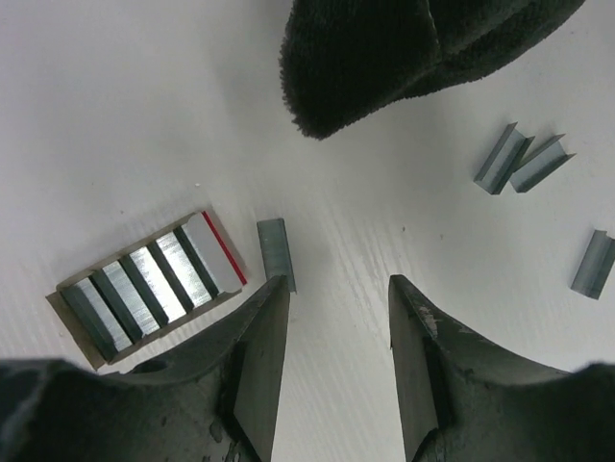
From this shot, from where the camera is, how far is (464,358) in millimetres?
74

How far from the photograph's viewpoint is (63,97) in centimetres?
18.5

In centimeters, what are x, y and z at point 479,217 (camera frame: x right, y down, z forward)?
(8.9, -0.7, 20.9)

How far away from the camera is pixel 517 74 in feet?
0.674

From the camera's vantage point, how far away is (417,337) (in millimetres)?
88

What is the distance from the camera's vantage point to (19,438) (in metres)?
0.032

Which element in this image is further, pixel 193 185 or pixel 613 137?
pixel 613 137

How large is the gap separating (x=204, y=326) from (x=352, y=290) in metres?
0.072

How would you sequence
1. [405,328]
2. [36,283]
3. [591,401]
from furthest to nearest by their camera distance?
[36,283] > [405,328] > [591,401]

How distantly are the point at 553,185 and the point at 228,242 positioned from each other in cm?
17.2

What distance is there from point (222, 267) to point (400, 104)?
0.379 ft

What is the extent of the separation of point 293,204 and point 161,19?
0.099m

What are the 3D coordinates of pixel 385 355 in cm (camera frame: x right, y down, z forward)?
(4.0, 6.3, 20.9)

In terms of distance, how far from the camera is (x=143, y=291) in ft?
0.636

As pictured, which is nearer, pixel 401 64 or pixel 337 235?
pixel 401 64

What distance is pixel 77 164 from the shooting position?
0.615ft

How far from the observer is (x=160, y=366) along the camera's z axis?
2.95 inches
